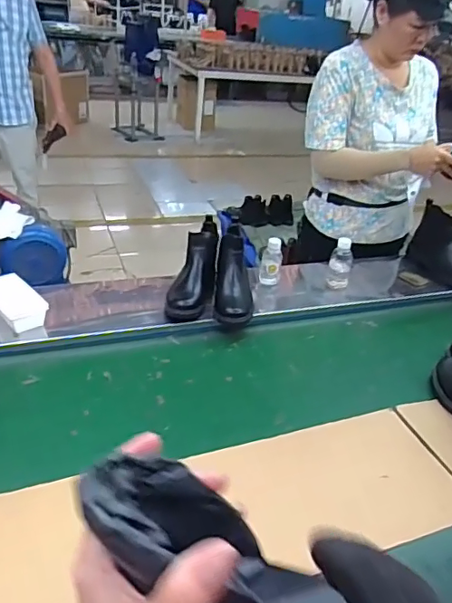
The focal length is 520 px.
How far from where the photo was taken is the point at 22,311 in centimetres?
109.6

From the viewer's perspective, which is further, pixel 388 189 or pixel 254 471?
pixel 388 189

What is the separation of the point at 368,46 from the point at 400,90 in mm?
154

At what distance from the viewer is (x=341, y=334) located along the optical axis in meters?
1.283

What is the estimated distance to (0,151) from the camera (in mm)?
2662

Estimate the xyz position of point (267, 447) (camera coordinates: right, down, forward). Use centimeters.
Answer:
(6.9, 24.2, 86.5)

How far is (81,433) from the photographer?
0.914 meters

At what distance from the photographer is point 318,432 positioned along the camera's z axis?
2.970 feet

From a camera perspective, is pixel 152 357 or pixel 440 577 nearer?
pixel 440 577

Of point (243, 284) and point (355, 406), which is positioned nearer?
point (355, 406)

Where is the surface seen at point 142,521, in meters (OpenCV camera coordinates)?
(-0.039, 0.103, 0.246)

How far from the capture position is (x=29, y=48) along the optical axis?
2.550m

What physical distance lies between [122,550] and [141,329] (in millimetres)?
923

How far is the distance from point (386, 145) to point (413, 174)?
0.121m

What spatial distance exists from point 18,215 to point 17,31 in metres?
1.270

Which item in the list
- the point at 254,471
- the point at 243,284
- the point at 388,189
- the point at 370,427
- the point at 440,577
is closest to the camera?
the point at 440,577

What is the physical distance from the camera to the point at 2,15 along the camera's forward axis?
2.401 metres

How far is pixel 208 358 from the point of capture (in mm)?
1122

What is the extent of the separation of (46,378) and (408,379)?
28.96 inches

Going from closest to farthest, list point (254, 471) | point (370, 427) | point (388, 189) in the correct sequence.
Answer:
point (254, 471)
point (370, 427)
point (388, 189)

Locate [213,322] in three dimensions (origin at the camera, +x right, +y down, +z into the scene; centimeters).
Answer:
(-2.9, 4.9, 120.5)

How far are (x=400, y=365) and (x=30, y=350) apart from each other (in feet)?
2.524

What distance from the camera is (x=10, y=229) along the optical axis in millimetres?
1681
